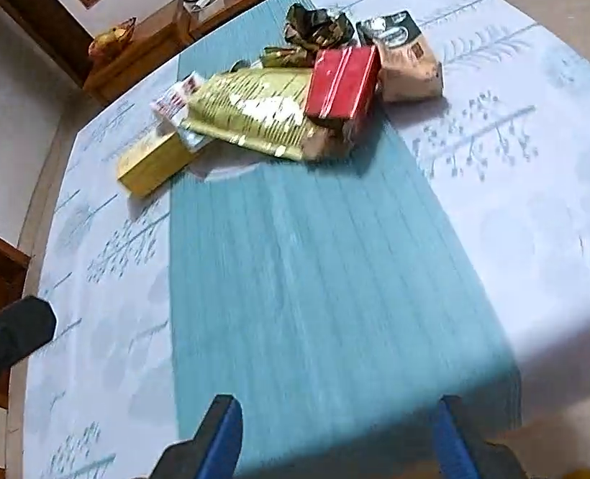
Work out how far the point at (x=396, y=144) is from the camera's viewpoint.
13.2 in
Compute the depth of the point at (x=400, y=172) in camera coordinates.
12.5 in
How far from the camera would you say the point at (x=93, y=220) is?
20.4 in
Work out how far the point at (x=1, y=124) is from the point at (x=400, y=172).
119.0 in
depth check: the point at (x=1, y=124) beyond the point at (x=162, y=32)?
yes
Which one is more in the foreground, the point at (x=534, y=329) or the point at (x=524, y=163)?
the point at (x=534, y=329)
Estimate the true distance between the point at (x=534, y=329) and the point at (x=524, y=163).
4.8 in
